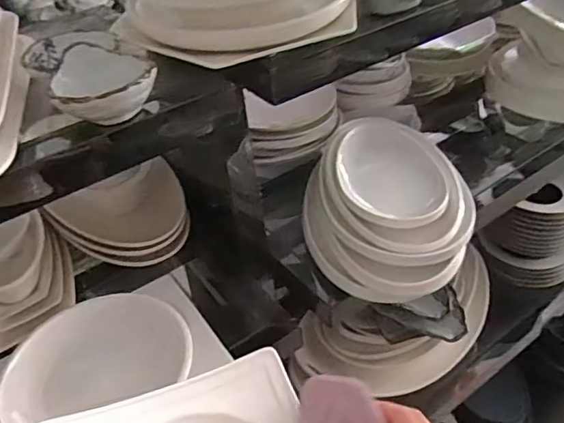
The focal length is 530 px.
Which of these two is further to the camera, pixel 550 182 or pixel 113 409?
pixel 550 182

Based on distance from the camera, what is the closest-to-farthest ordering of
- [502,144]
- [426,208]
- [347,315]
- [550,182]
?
[426,208] < [347,315] < [550,182] < [502,144]

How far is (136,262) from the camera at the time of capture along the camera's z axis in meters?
0.858

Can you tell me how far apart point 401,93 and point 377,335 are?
1.835ft

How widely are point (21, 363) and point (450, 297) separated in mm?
721

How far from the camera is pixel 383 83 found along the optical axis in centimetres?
119.6

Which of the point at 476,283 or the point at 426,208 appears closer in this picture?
the point at 426,208

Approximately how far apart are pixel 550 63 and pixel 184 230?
0.941 metres

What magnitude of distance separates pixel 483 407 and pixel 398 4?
3.721 ft

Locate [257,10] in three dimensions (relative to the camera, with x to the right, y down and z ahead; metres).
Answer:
(-0.032, -0.265, 0.700)

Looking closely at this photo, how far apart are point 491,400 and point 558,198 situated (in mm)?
602

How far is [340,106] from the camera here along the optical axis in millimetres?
1193

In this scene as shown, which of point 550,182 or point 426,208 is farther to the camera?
point 550,182

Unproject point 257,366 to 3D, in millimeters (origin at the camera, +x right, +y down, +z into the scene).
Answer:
(-22, 135, 463)

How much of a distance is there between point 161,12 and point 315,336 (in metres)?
0.686

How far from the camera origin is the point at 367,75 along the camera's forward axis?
1185 mm

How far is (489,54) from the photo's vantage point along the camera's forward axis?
4.428 feet

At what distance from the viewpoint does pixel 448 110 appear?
147.7 cm

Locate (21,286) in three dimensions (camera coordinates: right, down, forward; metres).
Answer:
(-0.395, 0.114, 0.806)

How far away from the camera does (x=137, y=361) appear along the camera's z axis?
706 mm

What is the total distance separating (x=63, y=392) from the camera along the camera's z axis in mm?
679

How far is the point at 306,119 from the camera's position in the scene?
1.065 metres

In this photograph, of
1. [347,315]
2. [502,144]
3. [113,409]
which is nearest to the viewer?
[113,409]
